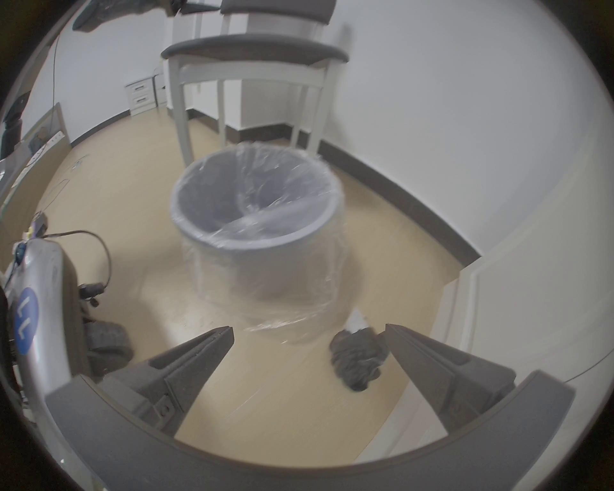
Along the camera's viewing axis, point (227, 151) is 244 mm out.
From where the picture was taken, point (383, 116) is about 495 mm away.
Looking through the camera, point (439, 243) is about 599 mm away.
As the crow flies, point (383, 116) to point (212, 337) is 764 mm.
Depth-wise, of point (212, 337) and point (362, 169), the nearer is point (212, 337).
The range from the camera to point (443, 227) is 560 mm.
